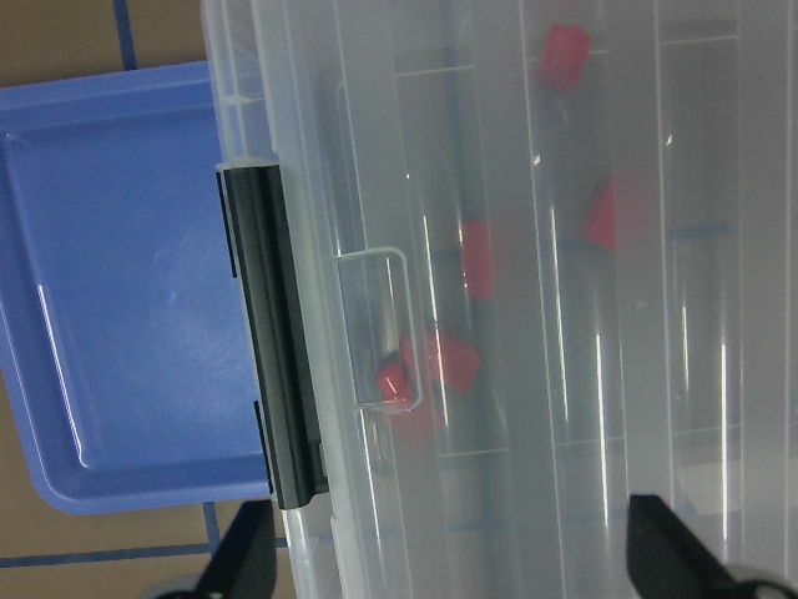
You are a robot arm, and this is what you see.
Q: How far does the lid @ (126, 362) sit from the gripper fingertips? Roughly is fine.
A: It measures 381 mm.
